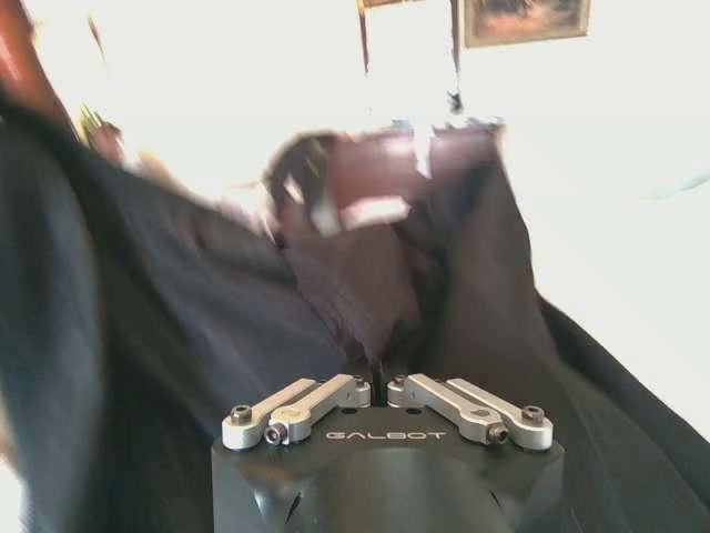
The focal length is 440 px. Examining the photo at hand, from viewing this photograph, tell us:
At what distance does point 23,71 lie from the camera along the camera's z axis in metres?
0.585

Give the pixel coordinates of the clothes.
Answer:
(366, 288)
